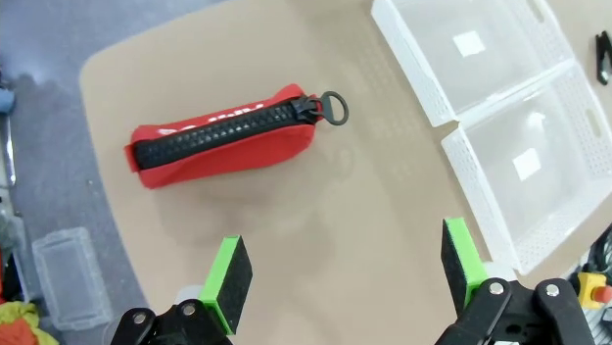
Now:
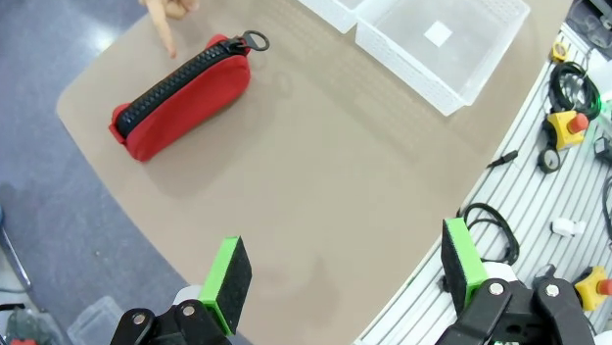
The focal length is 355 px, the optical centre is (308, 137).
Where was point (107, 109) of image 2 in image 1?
[136, 102]
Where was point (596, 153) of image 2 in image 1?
[602, 320]
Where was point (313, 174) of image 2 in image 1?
[333, 277]
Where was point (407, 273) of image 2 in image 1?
out of view
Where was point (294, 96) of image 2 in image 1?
[350, 181]
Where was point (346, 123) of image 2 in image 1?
[391, 233]
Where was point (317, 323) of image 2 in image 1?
out of view
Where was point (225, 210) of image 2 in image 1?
hidden
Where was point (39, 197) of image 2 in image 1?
[55, 104]
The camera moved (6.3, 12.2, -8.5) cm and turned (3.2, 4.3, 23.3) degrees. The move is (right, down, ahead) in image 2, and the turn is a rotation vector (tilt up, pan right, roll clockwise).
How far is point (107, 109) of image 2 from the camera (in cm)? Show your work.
Match in image 1: (136, 102)
Lens distortion: too large to triangulate
Depth ~ 50.2 cm
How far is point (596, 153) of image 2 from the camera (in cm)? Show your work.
Match in image 1: (602, 320)
Lens distortion: too large to triangulate
Depth ~ 67.5 cm
